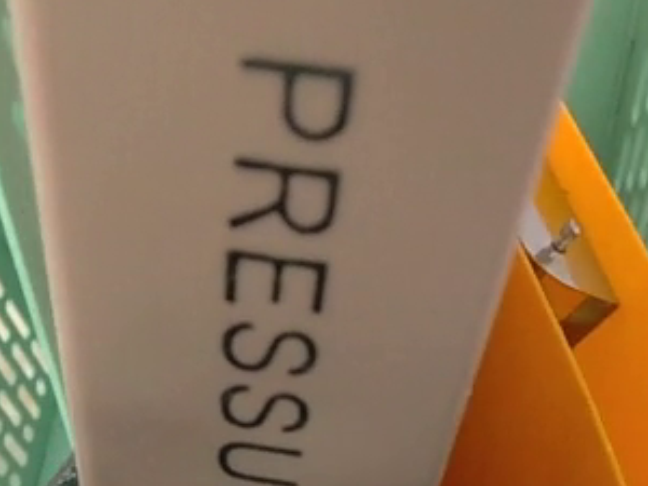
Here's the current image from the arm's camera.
[request] How far away does the surface at 415,329 sit from the point where this was shot? Use centimetres. Just the number.
[reply] 5.5
[request] Which is closer to where the photo was taken from, the surface at 638,24 or the surface at 523,89?
[reply] surface at 523,89
[request] If you measured straight from the surface at 225,275 to the surface at 281,271 with a ruler, what would you get? Use centimetres. Just the number.
[reply] 0.3
[request] Depth to the surface at 169,27, please. Use centimetres. Just the number.
[reply] 4.4
[request] Camera distance of the surface at 225,275? Use centimetres. Just the number.
[reply] 5.3
[request] Roughly how far is the surface at 415,329 from the surface at 389,474 in the actual scene? Use centimetres. Just the number.
[reply] 1.3
[request] From the camera's point of view, is the surface at 389,474 more than 3.5 cm away? Write 1 for yes and 0 for no.
[reply] 1
[request] From the camera, how far is the surface at 281,271? Use centimetres. Just the number.
[reply] 5.2
